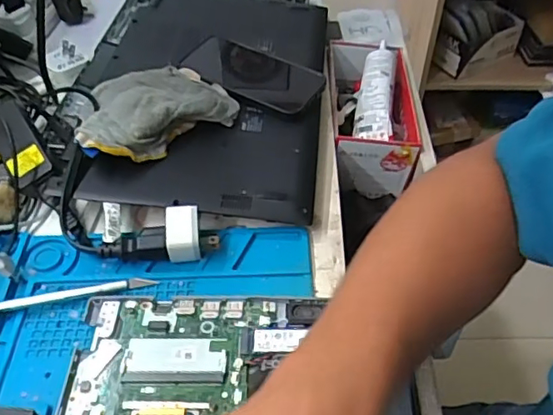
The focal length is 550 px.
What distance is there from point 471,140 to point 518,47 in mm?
254

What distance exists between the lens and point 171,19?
66.0 cm

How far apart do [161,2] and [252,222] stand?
1.283 feet

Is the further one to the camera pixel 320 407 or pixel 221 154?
pixel 221 154

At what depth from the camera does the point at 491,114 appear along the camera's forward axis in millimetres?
1454

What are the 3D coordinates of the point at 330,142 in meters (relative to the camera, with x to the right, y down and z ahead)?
(0.055, -0.066, 0.558)

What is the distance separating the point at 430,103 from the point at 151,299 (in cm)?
110.2

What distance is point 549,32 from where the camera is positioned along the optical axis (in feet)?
3.717

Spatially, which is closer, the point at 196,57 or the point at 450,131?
the point at 196,57

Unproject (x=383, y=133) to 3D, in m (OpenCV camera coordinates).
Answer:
(0.115, -0.079, 0.589)

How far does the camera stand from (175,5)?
699 mm

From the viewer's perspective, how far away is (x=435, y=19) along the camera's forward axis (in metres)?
1.102

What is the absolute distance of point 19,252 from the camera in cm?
48.4

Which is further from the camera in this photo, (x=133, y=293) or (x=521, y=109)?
(x=521, y=109)

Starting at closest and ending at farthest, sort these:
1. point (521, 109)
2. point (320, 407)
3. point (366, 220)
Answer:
point (320, 407) → point (366, 220) → point (521, 109)

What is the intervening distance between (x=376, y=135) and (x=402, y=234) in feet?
0.882

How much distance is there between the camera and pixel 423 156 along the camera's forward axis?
1.885 feet

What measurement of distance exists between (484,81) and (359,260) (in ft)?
3.444

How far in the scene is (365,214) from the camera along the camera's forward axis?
0.568 meters

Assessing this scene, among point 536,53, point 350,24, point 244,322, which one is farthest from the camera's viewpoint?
point 536,53

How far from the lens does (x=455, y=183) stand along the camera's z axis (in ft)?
1.205

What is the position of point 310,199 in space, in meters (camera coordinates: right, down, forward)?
(0.030, -0.007, 0.480)

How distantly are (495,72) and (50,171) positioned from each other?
3.602ft
